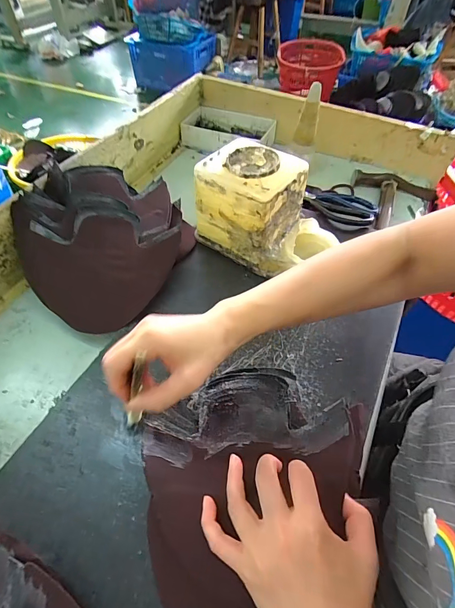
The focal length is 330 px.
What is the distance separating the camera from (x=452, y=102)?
2.150 m

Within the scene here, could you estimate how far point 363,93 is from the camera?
2.118 m

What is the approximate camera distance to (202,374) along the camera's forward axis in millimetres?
263

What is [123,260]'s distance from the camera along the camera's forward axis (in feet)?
1.415

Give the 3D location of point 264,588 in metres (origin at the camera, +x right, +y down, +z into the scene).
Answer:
(0.025, 0.198, 0.225)

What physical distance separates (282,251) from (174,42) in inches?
98.98

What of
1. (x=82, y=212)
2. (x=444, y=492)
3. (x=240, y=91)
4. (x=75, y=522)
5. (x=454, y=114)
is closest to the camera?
(x=444, y=492)

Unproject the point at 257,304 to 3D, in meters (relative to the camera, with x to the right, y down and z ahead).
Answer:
(0.026, 0.001, 0.297)

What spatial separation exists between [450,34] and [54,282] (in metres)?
2.797

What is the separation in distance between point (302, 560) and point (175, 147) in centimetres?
73.9

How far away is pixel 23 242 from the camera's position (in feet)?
1.393

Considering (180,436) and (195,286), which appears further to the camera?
(195,286)

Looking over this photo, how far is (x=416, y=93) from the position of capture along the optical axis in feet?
6.617

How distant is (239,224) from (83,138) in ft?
5.100

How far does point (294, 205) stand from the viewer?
44.5 cm

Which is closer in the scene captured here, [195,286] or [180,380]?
[180,380]

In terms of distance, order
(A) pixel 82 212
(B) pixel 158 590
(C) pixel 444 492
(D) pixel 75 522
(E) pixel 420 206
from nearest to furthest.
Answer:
1. (C) pixel 444 492
2. (B) pixel 158 590
3. (D) pixel 75 522
4. (A) pixel 82 212
5. (E) pixel 420 206

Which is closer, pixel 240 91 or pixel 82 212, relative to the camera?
pixel 82 212

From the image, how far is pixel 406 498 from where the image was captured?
0.277 meters

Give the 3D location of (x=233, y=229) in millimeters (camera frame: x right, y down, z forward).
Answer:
(6, -98, 438)

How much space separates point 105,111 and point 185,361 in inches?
103.37

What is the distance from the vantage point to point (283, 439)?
0.313m

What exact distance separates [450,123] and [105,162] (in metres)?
2.414
